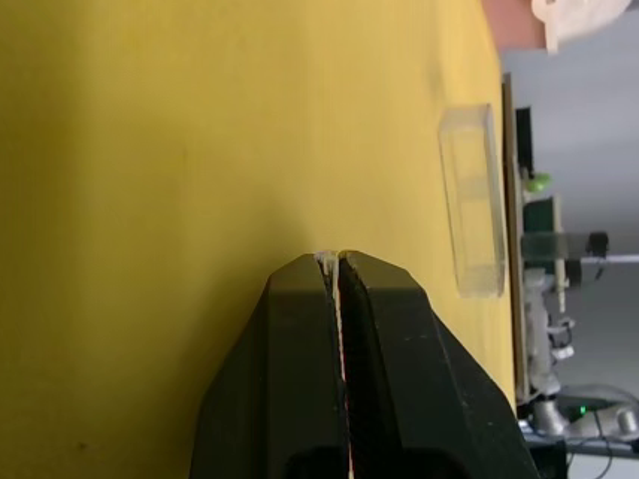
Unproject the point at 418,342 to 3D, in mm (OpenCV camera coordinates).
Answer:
(11, 12, 70)

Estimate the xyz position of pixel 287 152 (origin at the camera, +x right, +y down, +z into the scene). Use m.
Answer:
(-0.006, -0.016, 0.110)

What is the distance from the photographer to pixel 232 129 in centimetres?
9.2

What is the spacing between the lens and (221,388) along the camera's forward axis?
0.223 feet

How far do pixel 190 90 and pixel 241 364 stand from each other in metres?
0.04

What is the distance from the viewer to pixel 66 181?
63 millimetres

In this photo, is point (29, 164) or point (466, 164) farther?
point (466, 164)

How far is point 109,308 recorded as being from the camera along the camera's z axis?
0.07m

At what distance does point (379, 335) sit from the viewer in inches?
2.77

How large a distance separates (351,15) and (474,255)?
0.17 m

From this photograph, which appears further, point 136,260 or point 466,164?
point 466,164

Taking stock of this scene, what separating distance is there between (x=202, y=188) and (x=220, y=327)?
0.02m

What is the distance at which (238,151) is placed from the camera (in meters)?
0.09

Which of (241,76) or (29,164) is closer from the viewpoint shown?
(29,164)

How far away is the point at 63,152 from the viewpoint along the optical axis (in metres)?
0.06

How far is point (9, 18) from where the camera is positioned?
0.06 metres

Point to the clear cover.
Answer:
[475,197]
